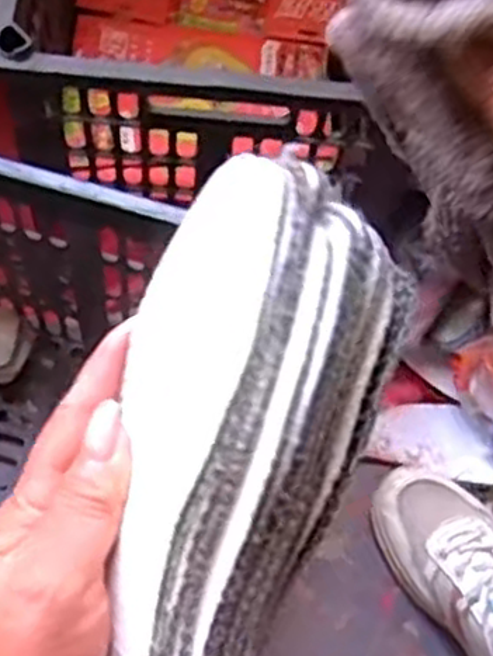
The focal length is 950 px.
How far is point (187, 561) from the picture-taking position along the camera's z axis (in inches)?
10.72

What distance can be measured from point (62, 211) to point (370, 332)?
395mm

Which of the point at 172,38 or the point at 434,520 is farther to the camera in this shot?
the point at 172,38

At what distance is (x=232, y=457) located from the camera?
0.869ft

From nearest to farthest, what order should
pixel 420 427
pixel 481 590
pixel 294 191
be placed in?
pixel 294 191 → pixel 481 590 → pixel 420 427

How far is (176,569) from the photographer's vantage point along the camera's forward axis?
0.274m

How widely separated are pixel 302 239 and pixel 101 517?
4.21 inches

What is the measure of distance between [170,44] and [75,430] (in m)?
0.670

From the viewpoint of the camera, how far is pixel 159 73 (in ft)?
2.218

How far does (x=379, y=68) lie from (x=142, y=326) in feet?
0.382

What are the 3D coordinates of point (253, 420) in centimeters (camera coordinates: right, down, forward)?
(0.2, 2.5, 26.5)

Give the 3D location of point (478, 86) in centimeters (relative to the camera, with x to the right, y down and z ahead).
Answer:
(7.5, -7.8, 30.4)

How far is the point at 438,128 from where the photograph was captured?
0.995 ft

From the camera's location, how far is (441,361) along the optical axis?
0.839 meters

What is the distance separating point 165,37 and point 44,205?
0.343m

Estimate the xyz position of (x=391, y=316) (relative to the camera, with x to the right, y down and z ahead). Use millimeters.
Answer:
(44, -4, 292)

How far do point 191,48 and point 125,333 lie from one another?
0.644 m

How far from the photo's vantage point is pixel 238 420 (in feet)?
0.867

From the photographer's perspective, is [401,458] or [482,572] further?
[401,458]

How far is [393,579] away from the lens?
809 mm

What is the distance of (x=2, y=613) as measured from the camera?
279 millimetres

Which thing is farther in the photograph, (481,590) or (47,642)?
(481,590)

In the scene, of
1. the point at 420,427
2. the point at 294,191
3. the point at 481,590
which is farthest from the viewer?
the point at 420,427
